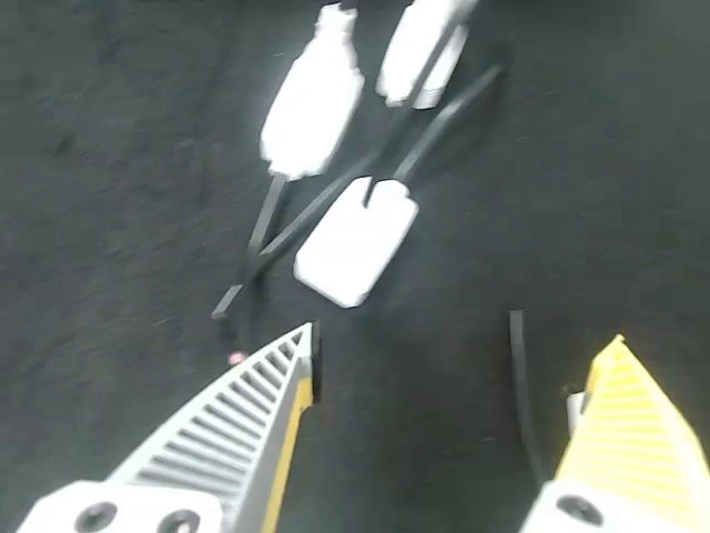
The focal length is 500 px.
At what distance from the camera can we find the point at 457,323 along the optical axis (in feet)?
0.703

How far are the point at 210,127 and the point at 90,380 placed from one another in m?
0.120

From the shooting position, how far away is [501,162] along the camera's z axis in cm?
24.9

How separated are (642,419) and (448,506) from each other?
111 mm

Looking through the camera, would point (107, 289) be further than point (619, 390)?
Yes

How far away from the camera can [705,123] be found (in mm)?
278

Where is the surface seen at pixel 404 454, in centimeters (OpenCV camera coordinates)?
(2.3, 7.3, 19.1)

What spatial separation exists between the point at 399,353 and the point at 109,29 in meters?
0.208

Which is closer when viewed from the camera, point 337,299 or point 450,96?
point 337,299

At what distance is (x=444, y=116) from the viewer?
255 mm

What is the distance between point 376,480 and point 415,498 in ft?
0.051

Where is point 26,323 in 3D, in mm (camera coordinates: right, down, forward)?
(-120, 24, 191)

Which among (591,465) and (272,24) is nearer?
(591,465)

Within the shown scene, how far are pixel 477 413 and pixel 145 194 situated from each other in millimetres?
165

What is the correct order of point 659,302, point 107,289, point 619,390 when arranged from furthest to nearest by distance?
point 659,302, point 107,289, point 619,390

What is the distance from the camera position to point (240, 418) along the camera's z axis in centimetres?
9.5

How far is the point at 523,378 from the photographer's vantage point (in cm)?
20.9

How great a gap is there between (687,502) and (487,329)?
0.455ft

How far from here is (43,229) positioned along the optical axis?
20.6cm

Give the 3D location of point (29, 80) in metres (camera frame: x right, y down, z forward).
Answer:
(-0.143, -0.082, 0.231)

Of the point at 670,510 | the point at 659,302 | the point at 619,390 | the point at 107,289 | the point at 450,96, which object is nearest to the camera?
the point at 670,510

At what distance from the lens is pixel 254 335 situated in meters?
0.201

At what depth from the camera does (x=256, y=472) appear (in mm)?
86
